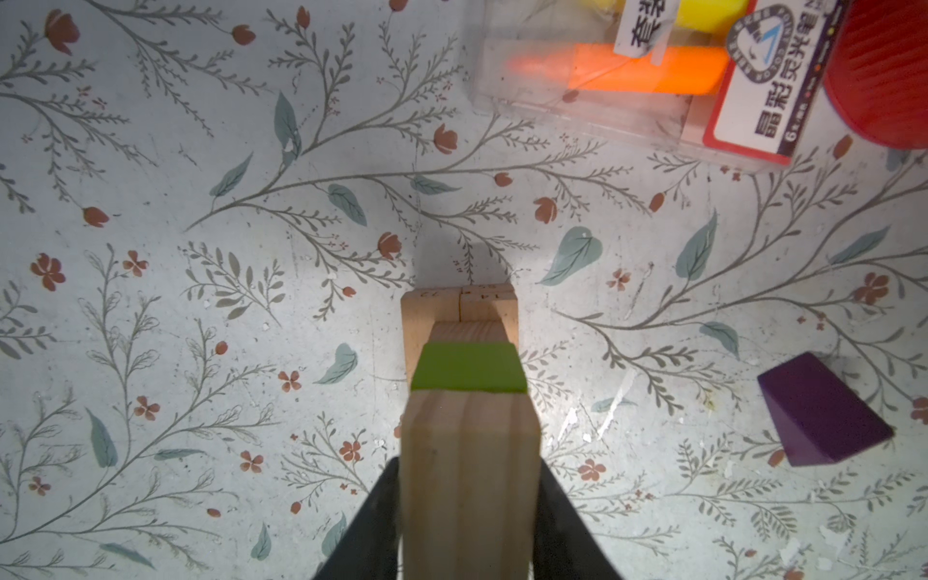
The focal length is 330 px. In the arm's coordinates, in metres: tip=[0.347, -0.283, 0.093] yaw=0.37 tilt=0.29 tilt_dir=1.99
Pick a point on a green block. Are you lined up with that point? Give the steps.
Green block: at (469, 368)
Where the gripper would land: (462, 479)
Error right in the image ≈ 0.002 m
Error up in the image ≈ 0.033 m
Image right, in the arm's axes = (cos(yaw), sin(yaw)) = (cos(0.37), sin(0.37)) = (0.932, 0.362)
Image up, in the arm's axes = (-sin(yaw), cos(yaw)) = (-0.362, 0.932)
Move = error right × image right + error up × image up = 0.002 × (0.932, 0.362) + 0.033 × (-0.362, 0.932) = (-0.010, 0.031) m
Goal = tip + move = (0.347, -0.283) + (-0.010, 0.031) = (0.337, -0.252) m
Length of the move = √((-0.010)² + 0.031²) = 0.033 m
Lined up (within 0.02 m)? 0.033 ≥ 0.02, so no
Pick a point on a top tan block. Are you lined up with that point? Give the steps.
Top tan block: at (469, 452)
Where the gripper would land: (462, 479)
Error right in the image ≈ 0.002 m
Error up in the image ≈ 0.025 m
Image right, in the arm's axes = (cos(yaw), sin(yaw)) = (cos(0.37), sin(0.37)) = (0.932, 0.362)
Image up, in the arm's axes = (-sin(yaw), cos(yaw)) = (-0.362, 0.932)
Move = error right × image right + error up × image up = 0.002 × (0.932, 0.362) + 0.025 × (-0.362, 0.932) = (-0.007, 0.024) m
Goal = tip + move = (0.347, -0.283) + (-0.007, 0.024) = (0.340, -0.259) m
Length of the move = √((-0.007)² + 0.024²) = 0.025 m
Lined up (within 0.02 m)? 0.025 ≥ 0.02, so no
